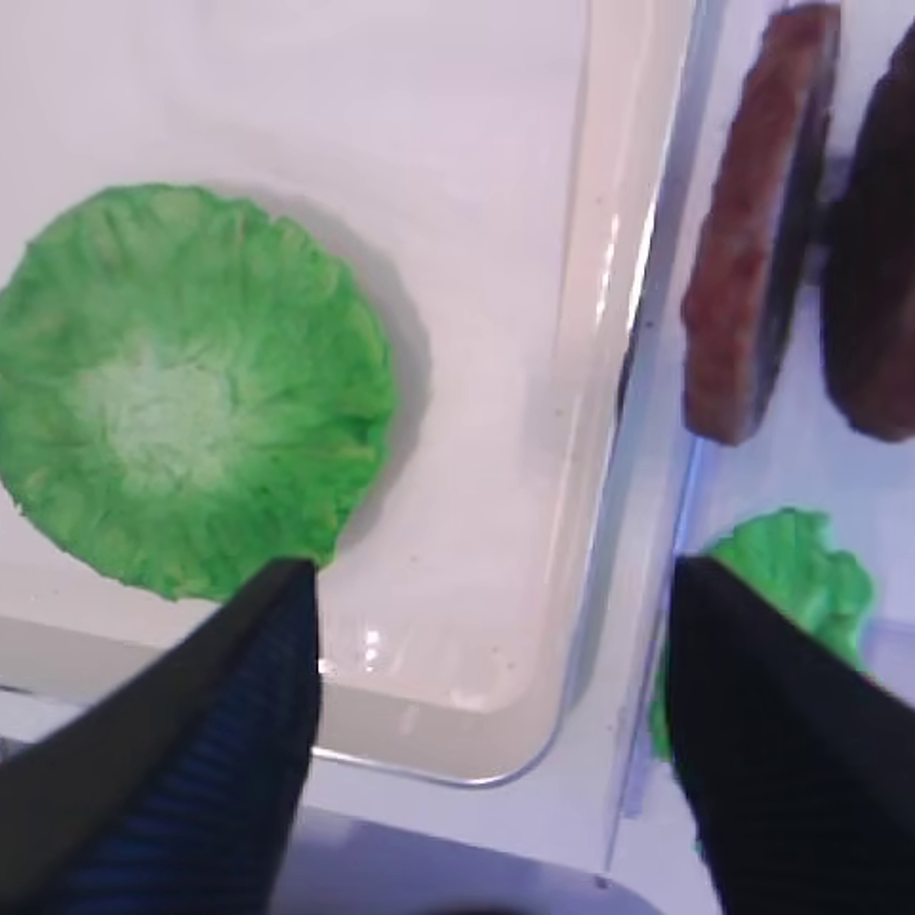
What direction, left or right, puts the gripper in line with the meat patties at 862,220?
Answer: right
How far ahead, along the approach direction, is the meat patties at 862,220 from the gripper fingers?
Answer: 4.2 inches
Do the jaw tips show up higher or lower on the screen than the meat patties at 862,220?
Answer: lower
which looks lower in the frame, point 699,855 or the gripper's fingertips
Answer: point 699,855
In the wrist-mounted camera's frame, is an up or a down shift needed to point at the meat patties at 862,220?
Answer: up
